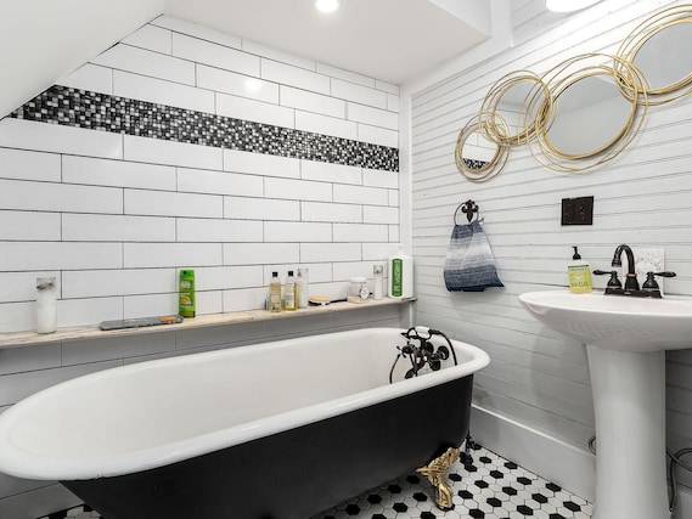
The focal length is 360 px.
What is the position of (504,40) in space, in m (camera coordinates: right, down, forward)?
(0.87, -1.21, 2.05)

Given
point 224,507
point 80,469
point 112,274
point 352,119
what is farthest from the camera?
point 352,119

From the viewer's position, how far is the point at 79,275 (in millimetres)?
1619

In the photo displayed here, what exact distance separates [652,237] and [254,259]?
1.88 m

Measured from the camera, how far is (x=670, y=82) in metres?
1.49

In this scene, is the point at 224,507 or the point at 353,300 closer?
the point at 224,507

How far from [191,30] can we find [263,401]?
6.52ft

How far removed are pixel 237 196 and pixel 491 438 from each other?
6.64ft

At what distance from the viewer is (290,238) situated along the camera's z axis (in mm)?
2240

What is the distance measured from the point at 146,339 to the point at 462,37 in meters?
2.39

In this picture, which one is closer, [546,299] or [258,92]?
[546,299]

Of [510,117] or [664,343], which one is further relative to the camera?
[510,117]

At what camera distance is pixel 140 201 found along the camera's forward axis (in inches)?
69.2

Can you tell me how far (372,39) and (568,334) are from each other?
187 centimetres

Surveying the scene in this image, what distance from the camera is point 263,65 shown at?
6.97 feet

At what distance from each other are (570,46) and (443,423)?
1857 millimetres

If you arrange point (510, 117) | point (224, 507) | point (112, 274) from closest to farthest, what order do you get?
point (224, 507) < point (112, 274) < point (510, 117)

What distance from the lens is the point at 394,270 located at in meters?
2.54

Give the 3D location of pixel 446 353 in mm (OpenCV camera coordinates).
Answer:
(524, 490, 1922)

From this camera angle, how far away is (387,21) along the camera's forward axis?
1979 mm

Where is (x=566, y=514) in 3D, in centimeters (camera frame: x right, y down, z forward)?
(95, 110, 161)

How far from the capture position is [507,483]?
5.99ft

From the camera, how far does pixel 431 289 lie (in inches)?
99.1
